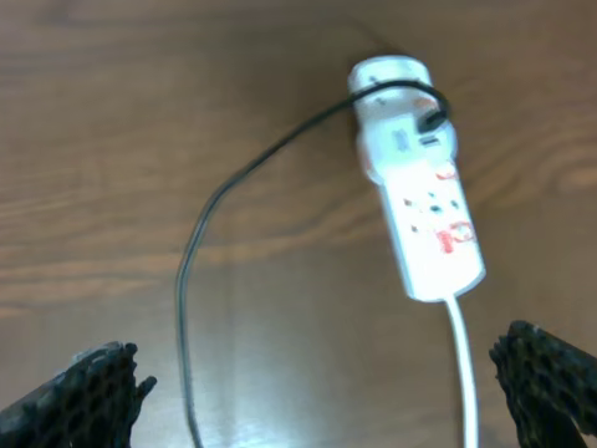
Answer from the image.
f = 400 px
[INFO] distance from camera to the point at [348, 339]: 33.8 centimetres
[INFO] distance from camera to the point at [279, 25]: 36.6 centimetres
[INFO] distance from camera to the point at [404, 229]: 32.6 centimetres
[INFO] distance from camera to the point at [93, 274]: 32.9 centimetres
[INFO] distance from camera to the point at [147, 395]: 32.1 centimetres
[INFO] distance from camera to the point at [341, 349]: 33.6 centimetres
